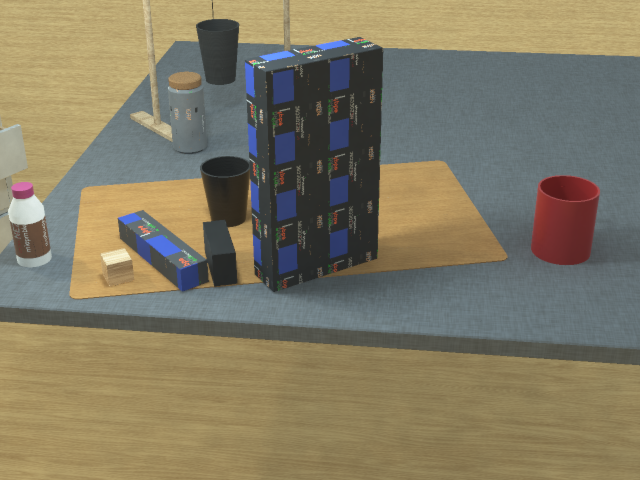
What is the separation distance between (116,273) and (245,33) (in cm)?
362.1

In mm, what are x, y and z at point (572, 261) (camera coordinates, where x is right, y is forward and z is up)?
(372, 1420, -32)

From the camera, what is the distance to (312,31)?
484.6 centimetres

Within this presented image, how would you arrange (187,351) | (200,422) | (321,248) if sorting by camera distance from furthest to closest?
(187,351), (200,422), (321,248)

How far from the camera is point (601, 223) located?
60.42 inches

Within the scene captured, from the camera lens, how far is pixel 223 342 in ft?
8.222

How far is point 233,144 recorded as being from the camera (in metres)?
1.815

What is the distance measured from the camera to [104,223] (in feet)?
5.052

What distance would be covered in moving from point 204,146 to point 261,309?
1.799 ft

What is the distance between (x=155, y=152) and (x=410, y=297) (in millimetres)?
659

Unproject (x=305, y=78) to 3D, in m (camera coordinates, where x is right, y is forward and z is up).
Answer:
(-0.019, 1.234, 0.207)

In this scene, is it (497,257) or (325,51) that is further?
(497,257)

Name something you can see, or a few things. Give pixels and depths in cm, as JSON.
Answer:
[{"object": "cup", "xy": [219, 49], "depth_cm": 181.9}]

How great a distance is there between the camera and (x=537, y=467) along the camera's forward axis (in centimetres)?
209.3

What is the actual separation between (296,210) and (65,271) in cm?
36.5

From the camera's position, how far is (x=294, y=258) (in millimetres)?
1352

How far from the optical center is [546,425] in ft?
7.262

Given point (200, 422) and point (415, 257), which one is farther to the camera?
point (200, 422)
